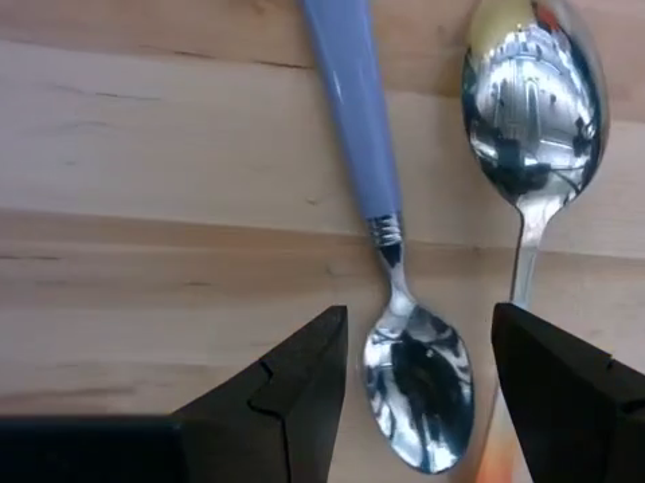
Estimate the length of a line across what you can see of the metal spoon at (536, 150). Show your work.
Real size ≈ 3.5 cm
Opposite edges: (476, 156), (604, 144)
Size in the image = √((604 - 476)² + (156 - 144)²) = 129 px
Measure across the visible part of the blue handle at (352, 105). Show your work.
Real size ≈ 1.4 cm
Opposite edges: (333, 111), (383, 97)
Size in the image = √((383 - 333)² + (111 - 97)²) = 52 px
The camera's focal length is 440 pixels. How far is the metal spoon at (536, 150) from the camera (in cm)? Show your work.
Distance = focal length · real size / size in the image = 440 · 3.5 / 129 = 11.9 cm
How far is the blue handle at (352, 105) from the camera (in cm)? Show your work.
Distance = focal length · real size / size in the image = 440 · 1.4 / 52 = 11.8 cm
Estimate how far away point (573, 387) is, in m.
0.069
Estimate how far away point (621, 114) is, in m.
0.132
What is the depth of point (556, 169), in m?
0.116
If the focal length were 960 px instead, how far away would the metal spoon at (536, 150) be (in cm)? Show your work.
Distance = focal length · real size / size in the image = 960 · 3.5 / 129 = 26.0 cm
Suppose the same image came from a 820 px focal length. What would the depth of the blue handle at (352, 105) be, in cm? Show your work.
Distance = focal length · real size / size in the image = 820 · 1.4 / 52 = 22.1 cm
